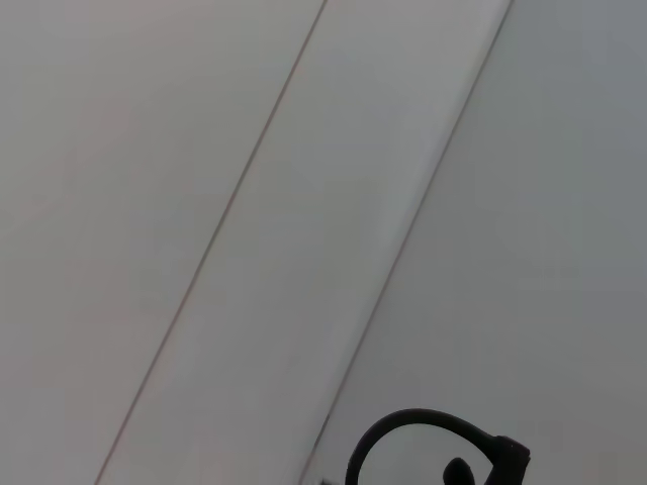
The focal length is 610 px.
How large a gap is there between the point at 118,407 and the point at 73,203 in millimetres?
170

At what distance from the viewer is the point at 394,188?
72.4 cm

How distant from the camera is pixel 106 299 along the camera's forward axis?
0.396 meters

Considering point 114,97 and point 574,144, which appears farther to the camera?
point 574,144

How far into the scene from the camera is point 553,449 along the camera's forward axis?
68.9 cm

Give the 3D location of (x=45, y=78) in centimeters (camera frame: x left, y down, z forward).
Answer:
(13.4, -8.3, 30.7)

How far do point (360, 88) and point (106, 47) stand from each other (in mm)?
290

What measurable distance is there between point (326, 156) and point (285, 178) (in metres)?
0.060

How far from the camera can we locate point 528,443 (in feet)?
2.296

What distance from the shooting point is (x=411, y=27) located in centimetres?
61.7

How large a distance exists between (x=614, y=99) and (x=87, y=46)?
0.641 metres

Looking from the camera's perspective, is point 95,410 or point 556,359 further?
point 556,359

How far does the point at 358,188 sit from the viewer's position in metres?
0.644

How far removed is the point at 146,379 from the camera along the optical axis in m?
0.459

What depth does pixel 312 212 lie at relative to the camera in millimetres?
581

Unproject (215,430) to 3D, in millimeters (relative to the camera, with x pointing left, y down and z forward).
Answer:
(93, 172, 574)

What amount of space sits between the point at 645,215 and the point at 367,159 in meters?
0.330

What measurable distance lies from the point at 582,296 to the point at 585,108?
231mm

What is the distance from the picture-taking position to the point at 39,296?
1.153 ft

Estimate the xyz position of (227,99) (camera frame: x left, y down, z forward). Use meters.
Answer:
(0.061, -0.100, 0.424)

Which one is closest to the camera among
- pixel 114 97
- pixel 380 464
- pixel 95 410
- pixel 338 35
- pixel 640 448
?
pixel 114 97

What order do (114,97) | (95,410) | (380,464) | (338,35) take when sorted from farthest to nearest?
1. (380,464)
2. (338,35)
3. (95,410)
4. (114,97)

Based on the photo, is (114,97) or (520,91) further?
(520,91)
